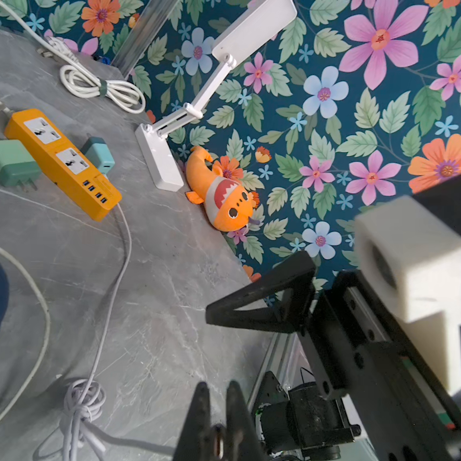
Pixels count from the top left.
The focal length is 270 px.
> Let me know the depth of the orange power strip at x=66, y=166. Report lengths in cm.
37 cm.
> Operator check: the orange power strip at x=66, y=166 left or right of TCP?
Left.
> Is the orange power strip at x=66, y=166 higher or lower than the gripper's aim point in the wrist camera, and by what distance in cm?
Up: 1 cm.
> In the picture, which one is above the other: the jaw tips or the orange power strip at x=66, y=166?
The orange power strip at x=66, y=166.
